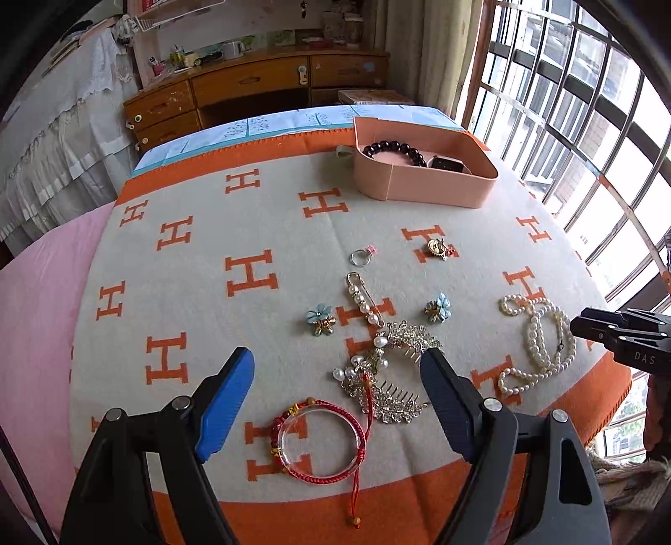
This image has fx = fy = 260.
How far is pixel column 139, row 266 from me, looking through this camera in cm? about 22.7 centimetres
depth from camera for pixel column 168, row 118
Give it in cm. about 78.2 centimetres
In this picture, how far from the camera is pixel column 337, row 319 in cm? about 19.9 centimetres
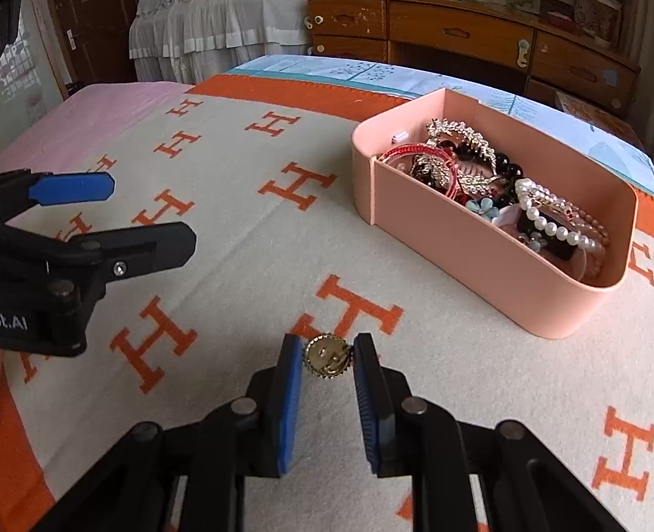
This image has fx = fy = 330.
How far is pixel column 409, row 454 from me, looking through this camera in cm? about 6.8 centimetres
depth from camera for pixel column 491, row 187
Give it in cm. about 20.7 centimetres
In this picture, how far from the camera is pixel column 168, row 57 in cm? about 141.9 centimetres
